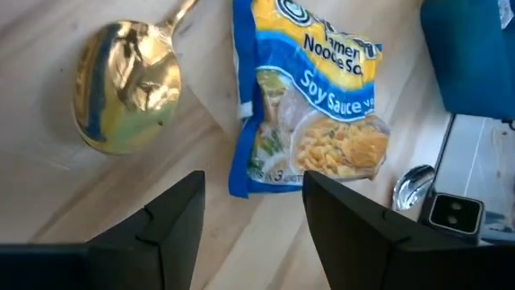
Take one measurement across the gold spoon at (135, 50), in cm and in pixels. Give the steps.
Actual size ≈ 3.2 cm
Opposite edges: (93, 35), (177, 65)
Size in the image = √((177 − 93)² + (65 − 35)²) = 89 px
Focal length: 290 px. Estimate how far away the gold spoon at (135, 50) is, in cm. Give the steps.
Depth = focal length × actual size ÷ size in the image = 290 × 3.2 ÷ 89 = 10.4 cm
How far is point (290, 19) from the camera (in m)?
0.146
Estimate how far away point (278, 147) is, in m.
0.134
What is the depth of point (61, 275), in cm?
3.5
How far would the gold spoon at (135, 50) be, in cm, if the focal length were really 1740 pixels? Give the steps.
Depth = focal length × actual size ÷ size in the image = 1740 × 3.2 ÷ 89 = 62.6 cm
